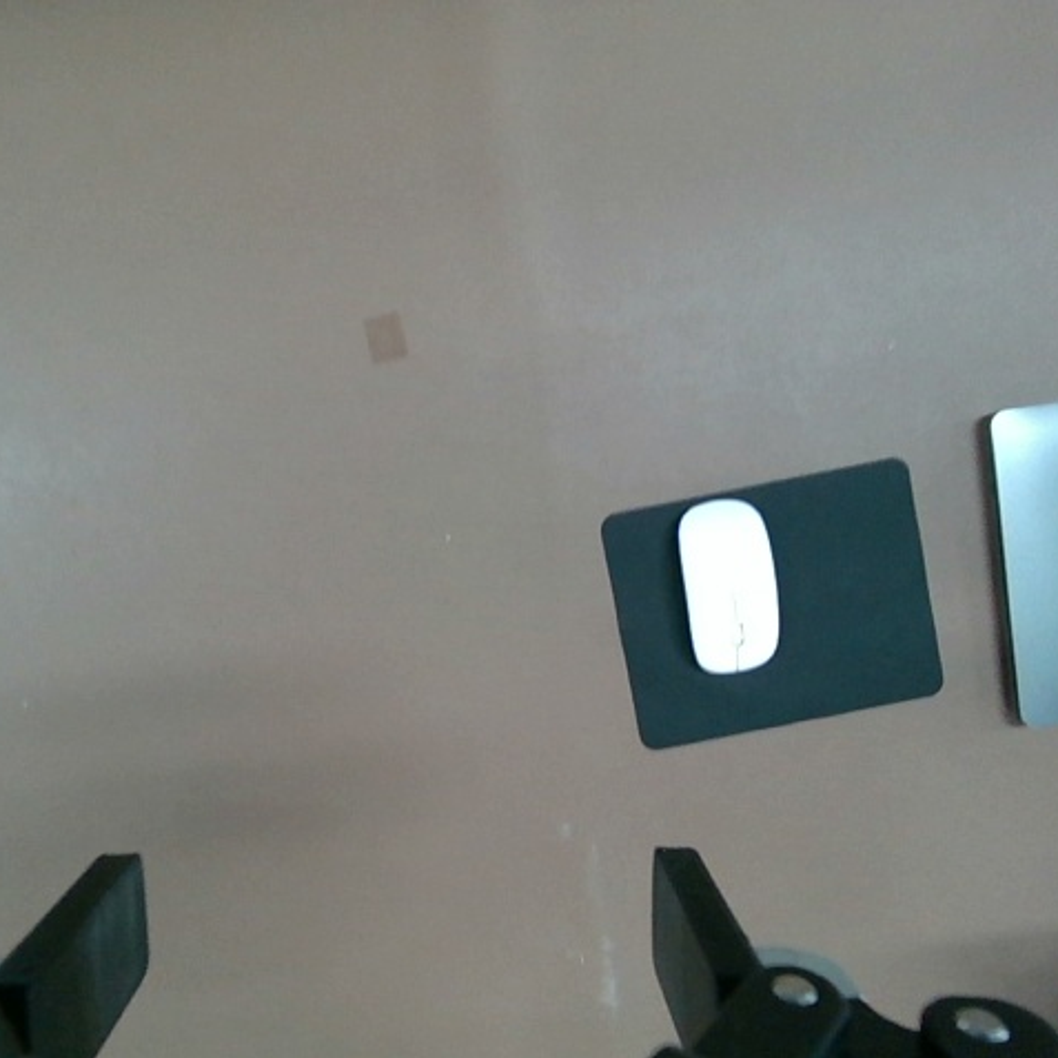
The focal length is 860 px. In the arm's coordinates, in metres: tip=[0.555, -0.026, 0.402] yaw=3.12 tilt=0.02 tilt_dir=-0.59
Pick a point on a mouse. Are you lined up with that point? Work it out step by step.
Mouse: at (724, 542)
Going straight down, the gripper lands at: (455, 589)
Error right in the image ≈ 0.175 m
Error up in the image ≈ 0.029 m
Image right, in the arm's axes = (cos(yaw), sin(yaw)) = (cos(3.12), sin(3.12)) = (-1.000, 0.022)
Image up, in the arm's axes = (-sin(yaw), cos(yaw)) = (-0.022, -1.000)
Move = error right * image right + error up * image up = 0.175 * (-1.000, 0.022) + 0.029 * (-0.022, -1.000) = (-0.176, -0.025) m
Goal = tip + move = (0.555, -0.026) + (-0.176, -0.025) = (0.379, -0.051) m
Length of the move = sqrt((-0.176)^2 + (-0.025)^2) = 0.178 m
Lined up (within 0.02 m)? 0.178 >= 0.02, so no
